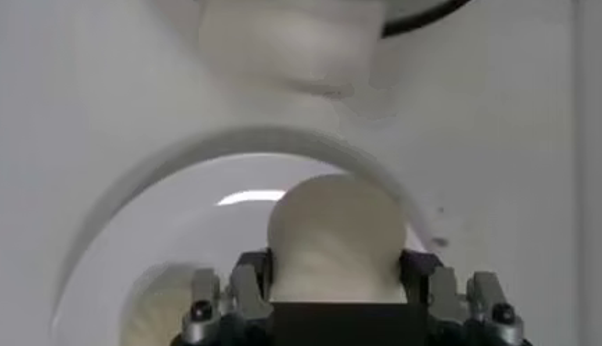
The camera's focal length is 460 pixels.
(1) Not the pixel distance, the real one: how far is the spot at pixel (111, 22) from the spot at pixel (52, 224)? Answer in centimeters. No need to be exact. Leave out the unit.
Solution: 17
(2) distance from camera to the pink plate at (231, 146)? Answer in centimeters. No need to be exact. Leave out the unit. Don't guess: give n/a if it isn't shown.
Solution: n/a
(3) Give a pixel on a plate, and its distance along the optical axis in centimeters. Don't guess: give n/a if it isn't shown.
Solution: (102, 256), 35 centimetres
